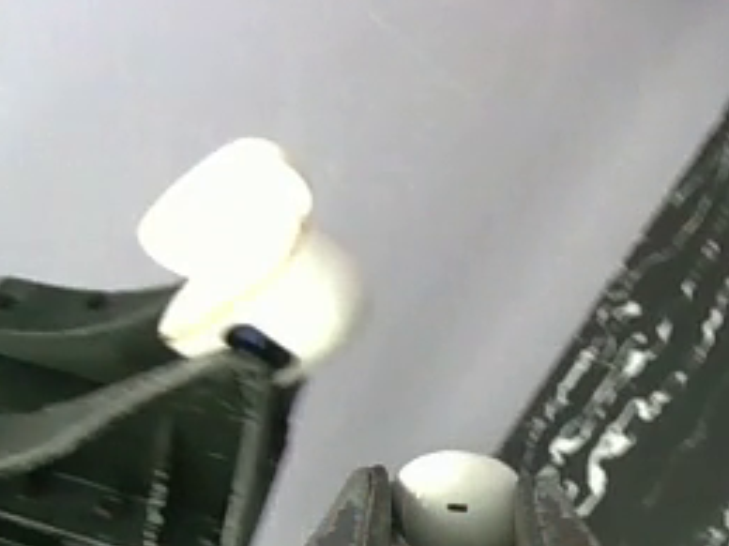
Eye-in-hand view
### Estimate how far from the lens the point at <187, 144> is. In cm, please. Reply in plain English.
It's 71.2 centimetres away.

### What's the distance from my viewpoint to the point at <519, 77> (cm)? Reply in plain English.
79.2 centimetres or so.

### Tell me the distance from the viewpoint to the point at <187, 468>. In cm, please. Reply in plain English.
Approximately 29.4 centimetres.

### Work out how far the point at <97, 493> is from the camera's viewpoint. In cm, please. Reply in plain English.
30.8 centimetres from the camera.

